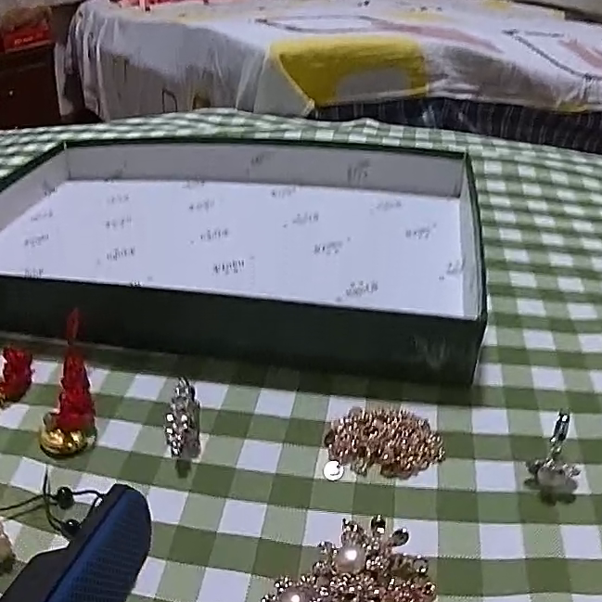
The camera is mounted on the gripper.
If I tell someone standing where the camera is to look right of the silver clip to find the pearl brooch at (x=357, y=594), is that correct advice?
Yes.

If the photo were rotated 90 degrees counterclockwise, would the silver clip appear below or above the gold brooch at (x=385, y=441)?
Below.

